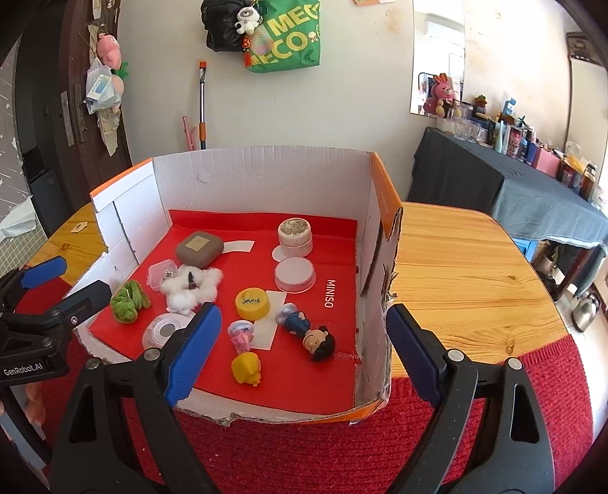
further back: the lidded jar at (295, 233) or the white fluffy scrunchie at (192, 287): The lidded jar
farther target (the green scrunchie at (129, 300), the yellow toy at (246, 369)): The green scrunchie
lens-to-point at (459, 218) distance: 13.1 in
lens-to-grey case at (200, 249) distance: 9.2 in
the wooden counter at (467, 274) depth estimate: 9.0 in
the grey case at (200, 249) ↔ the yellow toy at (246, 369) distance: 5.7 in
